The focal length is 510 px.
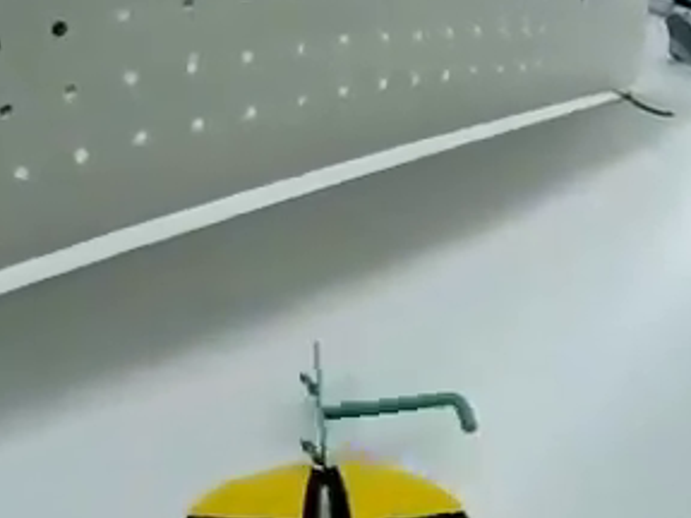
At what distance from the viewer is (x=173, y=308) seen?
0.185 meters

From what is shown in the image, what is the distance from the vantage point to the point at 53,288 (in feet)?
0.616

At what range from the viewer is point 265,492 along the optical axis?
9.3 centimetres

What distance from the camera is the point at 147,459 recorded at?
13.2 cm

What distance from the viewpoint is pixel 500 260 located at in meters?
0.219

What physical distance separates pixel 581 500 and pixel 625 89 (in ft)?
1.557

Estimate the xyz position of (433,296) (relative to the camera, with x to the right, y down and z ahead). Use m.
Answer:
(0.035, 0.015, 0.198)

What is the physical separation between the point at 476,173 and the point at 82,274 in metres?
0.216

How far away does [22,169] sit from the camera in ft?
0.543

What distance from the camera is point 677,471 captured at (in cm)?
12.8

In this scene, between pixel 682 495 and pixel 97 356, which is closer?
pixel 682 495

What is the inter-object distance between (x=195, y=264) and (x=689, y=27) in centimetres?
82.1

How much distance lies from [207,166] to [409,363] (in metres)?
0.123

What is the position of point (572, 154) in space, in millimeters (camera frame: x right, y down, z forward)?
(158, -70, 321)

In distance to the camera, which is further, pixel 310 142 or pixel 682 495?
pixel 310 142

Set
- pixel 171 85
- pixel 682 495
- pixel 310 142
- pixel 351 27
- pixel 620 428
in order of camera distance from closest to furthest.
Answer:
1. pixel 682 495
2. pixel 620 428
3. pixel 171 85
4. pixel 351 27
5. pixel 310 142

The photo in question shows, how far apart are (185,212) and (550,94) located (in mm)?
296

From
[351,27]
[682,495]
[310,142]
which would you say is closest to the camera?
[682,495]

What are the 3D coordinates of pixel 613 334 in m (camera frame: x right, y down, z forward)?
(0.107, 0.031, 0.181)

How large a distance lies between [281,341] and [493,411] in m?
0.076

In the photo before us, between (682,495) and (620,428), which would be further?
(620,428)

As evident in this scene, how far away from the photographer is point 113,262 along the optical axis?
20.5 cm

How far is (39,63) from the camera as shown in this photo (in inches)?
5.89
